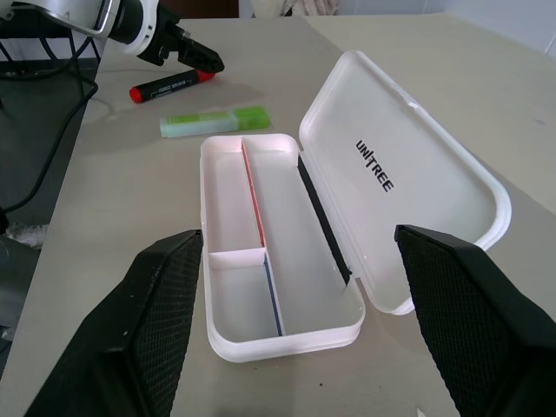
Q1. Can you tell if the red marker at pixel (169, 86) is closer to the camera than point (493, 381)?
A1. no

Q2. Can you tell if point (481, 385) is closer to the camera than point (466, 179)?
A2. yes

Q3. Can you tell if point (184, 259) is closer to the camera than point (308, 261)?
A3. yes

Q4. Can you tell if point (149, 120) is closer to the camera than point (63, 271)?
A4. no

